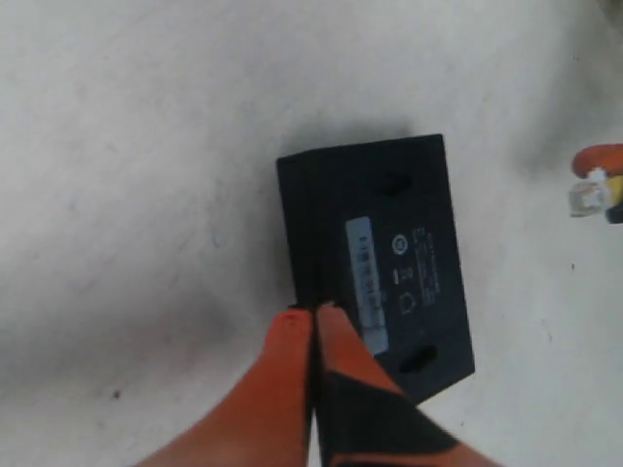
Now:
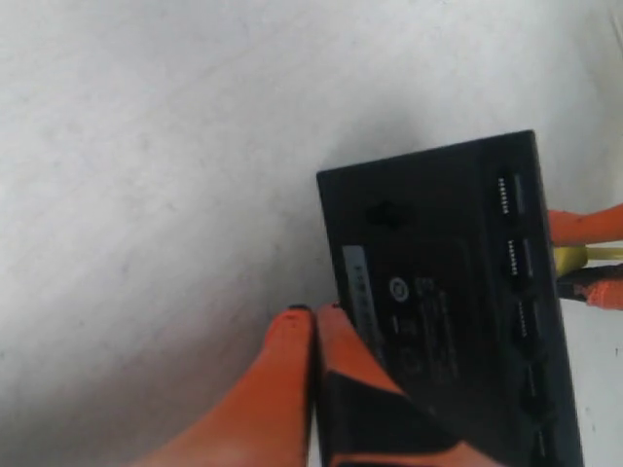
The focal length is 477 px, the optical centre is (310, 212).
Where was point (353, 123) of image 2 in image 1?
[289, 64]
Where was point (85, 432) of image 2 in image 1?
[49, 347]
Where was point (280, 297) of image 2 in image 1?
[226, 228]
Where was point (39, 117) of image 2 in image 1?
out of view
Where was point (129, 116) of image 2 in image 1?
[63, 65]
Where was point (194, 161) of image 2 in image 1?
[130, 106]
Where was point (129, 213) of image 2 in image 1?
[72, 155]
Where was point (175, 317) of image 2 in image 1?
[125, 248]
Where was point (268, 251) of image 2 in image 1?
[210, 187]
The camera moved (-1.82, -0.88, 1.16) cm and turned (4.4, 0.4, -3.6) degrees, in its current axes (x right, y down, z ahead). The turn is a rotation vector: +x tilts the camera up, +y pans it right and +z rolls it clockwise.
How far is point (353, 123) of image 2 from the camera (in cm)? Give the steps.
Match in image 1: (289, 64)
Lens distortion: small
With the camera's turn undone = (289, 64) rotated by (-4.4, -0.4, 3.6) degrees = (294, 102)
Parallax in x = 294 - 353 = -59 px
Pixels from centre = 294 - 310 = -16 px
Depth = (focal length * move right - pixels from centre * move ahead) / parallax = (477 * (-1.82) - (-16) * 1.16) / (-59) = (-868.14 - (-18.56)) / (-59) = -849.58 / (-59) = 14.4 cm
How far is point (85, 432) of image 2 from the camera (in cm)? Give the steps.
Match in image 1: (49, 347)
Lens distortion: small
With the camera's turn undone = (49, 347) rotated by (-4.4, -0.4, 3.6) degrees = (29, 371)
Parallax in y = 371 - 432 = -61 px
Pixels from centre = 371 - 212 = 159 px
Depth = (focal length * move down - pixels from centre * move ahead) / parallax = (477 * (-0.88) - 159 * 1.16) / (-61) = (-419.76 - 184.44) / (-61) = -604.2 / (-61) = 9.9 cm
